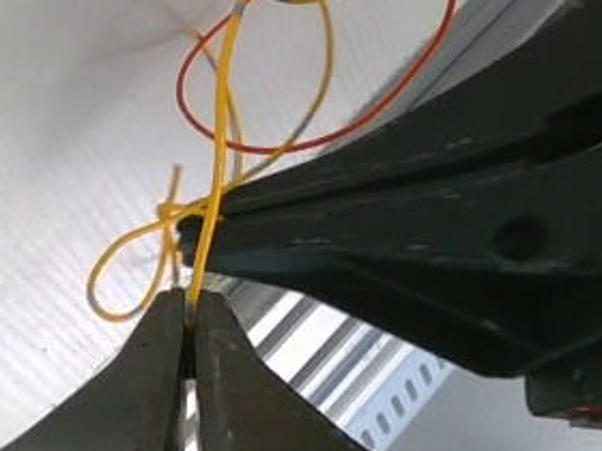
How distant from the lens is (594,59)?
146mm

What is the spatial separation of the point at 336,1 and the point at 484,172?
16.2 centimetres

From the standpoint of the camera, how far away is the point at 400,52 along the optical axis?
13.24 inches

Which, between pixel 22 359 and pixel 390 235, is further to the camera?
pixel 22 359

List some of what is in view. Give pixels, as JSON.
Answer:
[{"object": "yellow cable", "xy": [226, 69]}]

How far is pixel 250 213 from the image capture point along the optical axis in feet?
0.591

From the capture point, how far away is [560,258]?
0.142 meters

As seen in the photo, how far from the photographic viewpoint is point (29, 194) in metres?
0.242

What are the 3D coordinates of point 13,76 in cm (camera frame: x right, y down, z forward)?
(-8.0, -4.2, 22.7)

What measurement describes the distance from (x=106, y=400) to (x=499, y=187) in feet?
0.276

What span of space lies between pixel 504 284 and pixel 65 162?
0.444 ft

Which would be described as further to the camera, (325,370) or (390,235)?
(325,370)

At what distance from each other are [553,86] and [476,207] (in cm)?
2.4

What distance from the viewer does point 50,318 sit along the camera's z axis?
26.3cm

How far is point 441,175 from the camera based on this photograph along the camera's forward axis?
0.536 feet

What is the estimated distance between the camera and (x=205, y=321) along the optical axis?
12.6 cm

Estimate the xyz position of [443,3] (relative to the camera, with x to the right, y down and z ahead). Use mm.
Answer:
(56, -89, 344)

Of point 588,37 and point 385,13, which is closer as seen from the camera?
point 588,37
